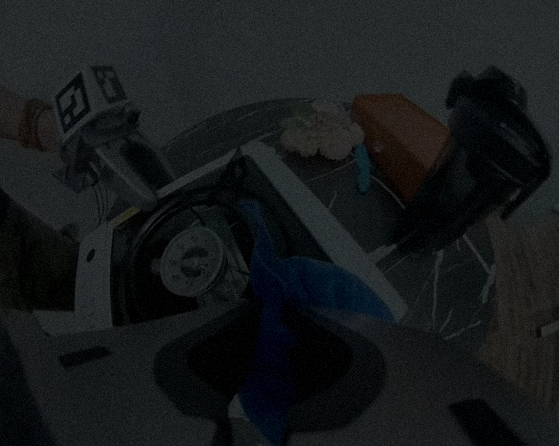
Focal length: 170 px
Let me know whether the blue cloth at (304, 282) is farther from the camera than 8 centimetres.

yes

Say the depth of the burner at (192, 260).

15.5 centimetres

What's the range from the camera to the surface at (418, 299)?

17.7 centimetres

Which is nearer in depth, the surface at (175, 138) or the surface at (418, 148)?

the surface at (418, 148)

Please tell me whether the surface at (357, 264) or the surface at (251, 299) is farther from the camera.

the surface at (357, 264)

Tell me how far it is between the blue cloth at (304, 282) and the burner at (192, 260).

11.0 centimetres

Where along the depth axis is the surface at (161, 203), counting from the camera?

19.4 centimetres

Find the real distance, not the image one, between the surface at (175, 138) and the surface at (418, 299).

66.7 centimetres

